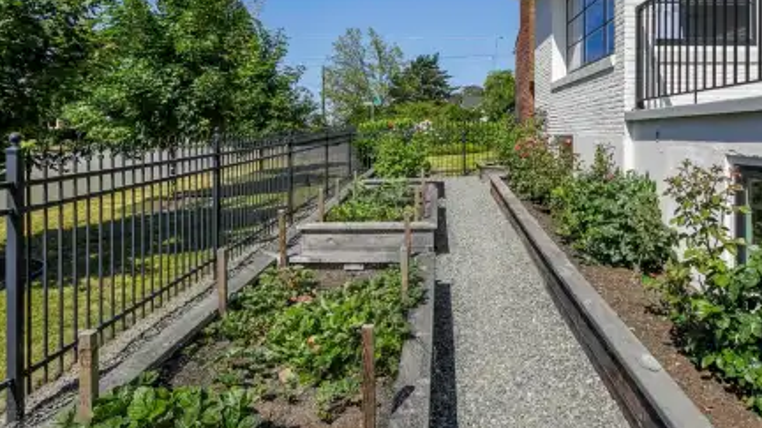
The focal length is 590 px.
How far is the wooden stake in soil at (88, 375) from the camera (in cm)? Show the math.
Edge pixels: (89, 329), (87, 420)
Physical size ≈ 37.3 cm
Apparent size = √((89 − 87)² + (420 − 329)²) = 91 px
Distance = focal length × physical size / apparent size = 590 × 37.3 / 91 = 241.8 cm
